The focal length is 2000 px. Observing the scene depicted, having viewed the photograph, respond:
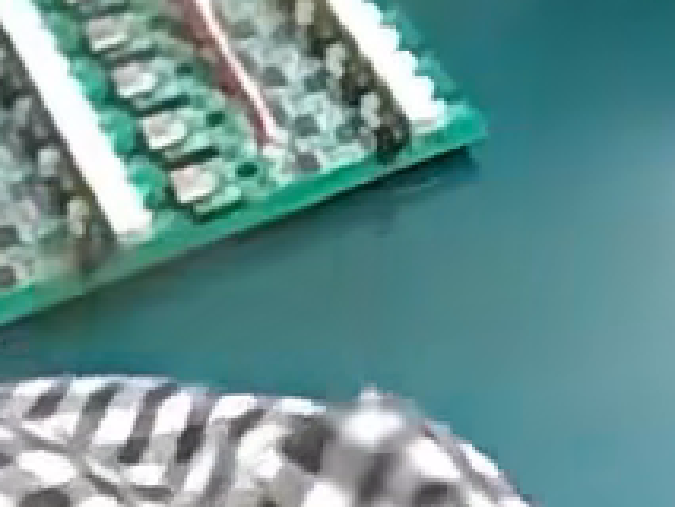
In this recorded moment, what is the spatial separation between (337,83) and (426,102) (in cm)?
2.0

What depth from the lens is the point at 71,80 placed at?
418 millimetres

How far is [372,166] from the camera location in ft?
1.322

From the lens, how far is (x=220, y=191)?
0.401 metres

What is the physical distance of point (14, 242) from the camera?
1.304ft

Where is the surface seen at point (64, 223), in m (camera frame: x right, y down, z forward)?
(-0.053, -0.006, 0.397)

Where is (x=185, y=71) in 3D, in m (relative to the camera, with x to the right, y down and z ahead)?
(-0.031, -0.038, 0.421)

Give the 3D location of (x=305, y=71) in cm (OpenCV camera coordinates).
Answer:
(-0.6, -3.8, 41.7)

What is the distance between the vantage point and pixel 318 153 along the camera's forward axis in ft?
1.332

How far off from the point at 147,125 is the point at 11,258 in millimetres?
40

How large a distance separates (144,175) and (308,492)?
0.164 metres

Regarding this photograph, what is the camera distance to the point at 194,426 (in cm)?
29.9

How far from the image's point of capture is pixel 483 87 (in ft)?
2.180

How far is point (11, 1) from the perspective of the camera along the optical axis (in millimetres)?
432

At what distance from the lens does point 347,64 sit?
0.415 m
